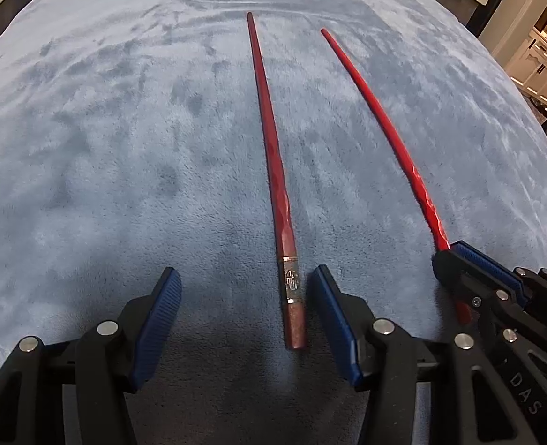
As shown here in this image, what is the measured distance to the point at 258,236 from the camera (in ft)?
0.422

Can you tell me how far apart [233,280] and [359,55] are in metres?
0.198

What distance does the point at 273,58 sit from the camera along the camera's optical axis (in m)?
0.176

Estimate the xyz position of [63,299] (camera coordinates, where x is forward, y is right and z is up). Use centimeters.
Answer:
(9.8, -9.0, -3.6)

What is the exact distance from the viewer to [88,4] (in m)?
0.178

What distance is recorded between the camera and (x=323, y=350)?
11.6 centimetres

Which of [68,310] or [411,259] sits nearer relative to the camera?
[68,310]

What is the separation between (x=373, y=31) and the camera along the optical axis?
0.221 metres

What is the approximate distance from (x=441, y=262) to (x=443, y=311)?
2.7cm

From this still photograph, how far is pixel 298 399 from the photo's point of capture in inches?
4.16

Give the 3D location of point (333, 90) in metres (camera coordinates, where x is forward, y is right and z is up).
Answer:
(0.176, 0.041, 0.087)

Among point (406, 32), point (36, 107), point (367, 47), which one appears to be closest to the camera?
point (36, 107)

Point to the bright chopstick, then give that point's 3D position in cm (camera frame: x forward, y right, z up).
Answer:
[380, 116], at (17.4, 7.3, 6.8)

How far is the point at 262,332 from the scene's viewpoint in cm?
11.4

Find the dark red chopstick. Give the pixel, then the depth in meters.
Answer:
[273, 173], 0.139 meters

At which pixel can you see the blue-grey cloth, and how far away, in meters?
(58, 173), 0.113 meters

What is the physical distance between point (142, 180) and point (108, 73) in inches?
3.45

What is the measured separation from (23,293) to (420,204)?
0.214 meters

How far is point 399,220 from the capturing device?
0.147m

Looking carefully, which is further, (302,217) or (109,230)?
(302,217)
